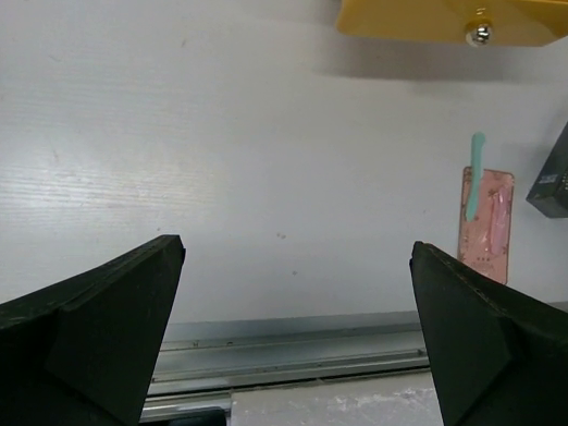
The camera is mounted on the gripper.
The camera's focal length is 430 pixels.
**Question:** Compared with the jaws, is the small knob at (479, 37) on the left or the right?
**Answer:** From what I can see, right.

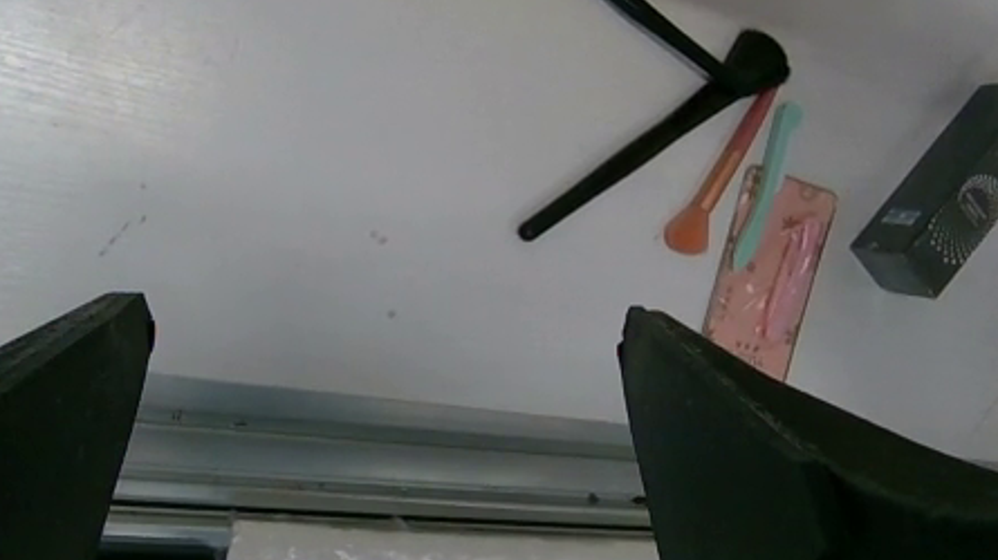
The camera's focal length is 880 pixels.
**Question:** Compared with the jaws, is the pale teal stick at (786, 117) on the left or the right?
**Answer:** From what I can see, right.

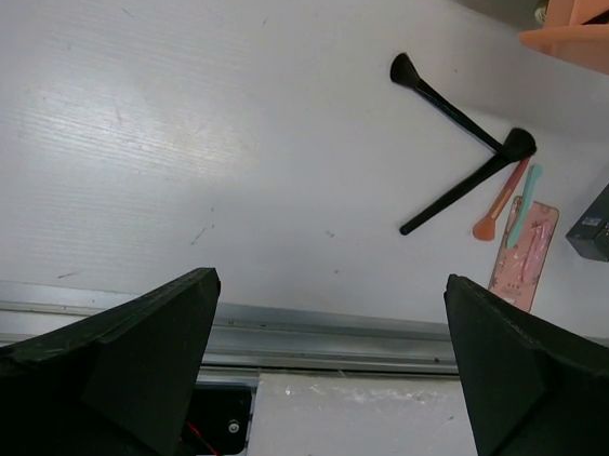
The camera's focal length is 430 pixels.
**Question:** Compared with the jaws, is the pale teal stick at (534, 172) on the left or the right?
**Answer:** From what I can see, right.

